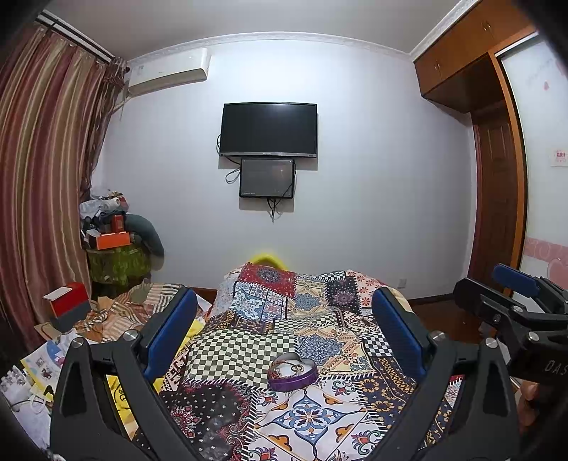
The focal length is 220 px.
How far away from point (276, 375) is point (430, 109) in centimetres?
237.0

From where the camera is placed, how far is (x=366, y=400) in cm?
27.9

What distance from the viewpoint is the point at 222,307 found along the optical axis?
0.740m

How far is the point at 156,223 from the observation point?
1.650 metres

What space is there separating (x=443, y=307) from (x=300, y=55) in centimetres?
279.7

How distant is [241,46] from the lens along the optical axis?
1455 mm

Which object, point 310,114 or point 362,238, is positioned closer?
point 310,114

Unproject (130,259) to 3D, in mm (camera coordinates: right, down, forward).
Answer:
(-1169, 231, 1345)

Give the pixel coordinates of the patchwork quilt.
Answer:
(309,418)

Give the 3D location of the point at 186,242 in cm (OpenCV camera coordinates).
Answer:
(-80.9, 11.1, 168.1)

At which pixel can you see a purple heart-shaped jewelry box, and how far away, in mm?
(292, 371), 374 mm

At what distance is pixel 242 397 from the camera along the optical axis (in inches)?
12.13

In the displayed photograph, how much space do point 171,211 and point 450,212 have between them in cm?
255.5

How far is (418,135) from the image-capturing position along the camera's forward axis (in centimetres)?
157.9

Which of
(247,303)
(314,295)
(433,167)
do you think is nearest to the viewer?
(247,303)

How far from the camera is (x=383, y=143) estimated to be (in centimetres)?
159.1

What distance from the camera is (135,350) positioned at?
2.55 inches

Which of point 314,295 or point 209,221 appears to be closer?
point 314,295
